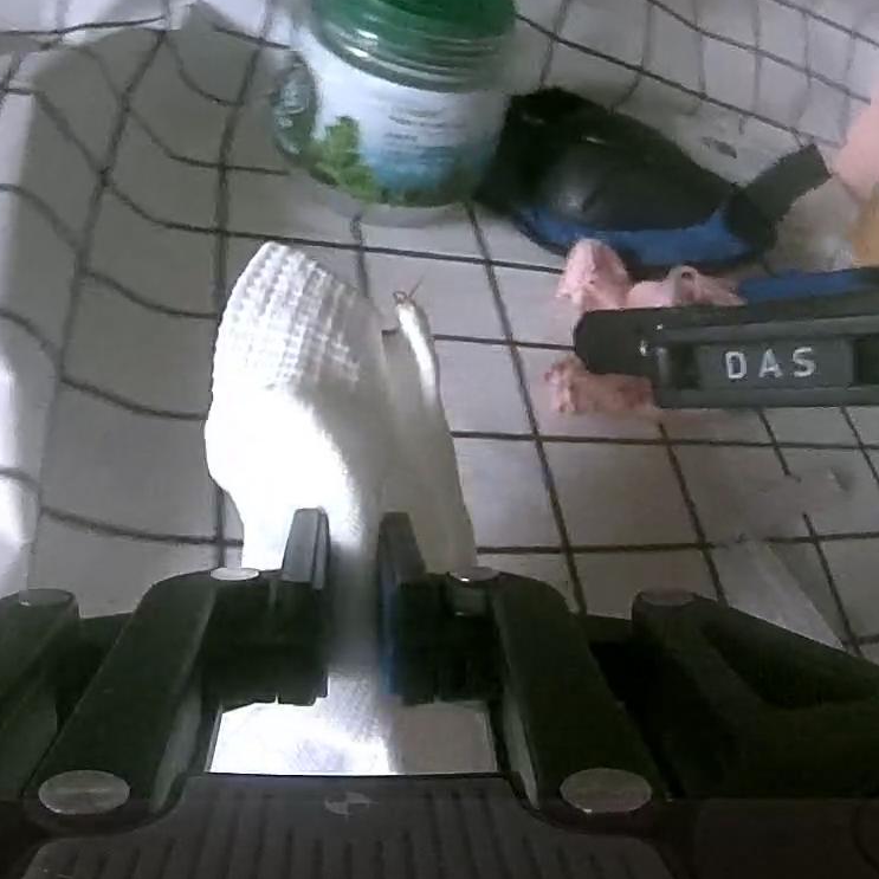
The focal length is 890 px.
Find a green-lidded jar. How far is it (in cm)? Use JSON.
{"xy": [389, 97], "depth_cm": 27.3}
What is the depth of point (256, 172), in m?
0.320
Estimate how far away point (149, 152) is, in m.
0.298
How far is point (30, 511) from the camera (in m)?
0.185
